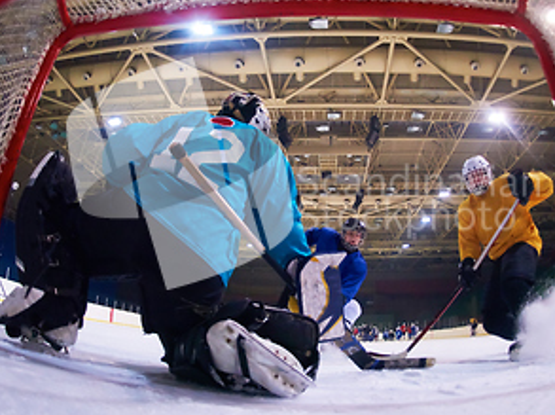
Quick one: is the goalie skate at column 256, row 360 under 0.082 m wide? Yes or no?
No.
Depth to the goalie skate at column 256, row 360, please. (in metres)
About 1.25 m.
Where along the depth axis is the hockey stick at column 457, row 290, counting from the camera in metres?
About 3.36 m.
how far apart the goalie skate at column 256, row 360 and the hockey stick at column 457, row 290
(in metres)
About 2.43 m.
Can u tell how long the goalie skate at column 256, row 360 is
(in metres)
About 0.28 m.
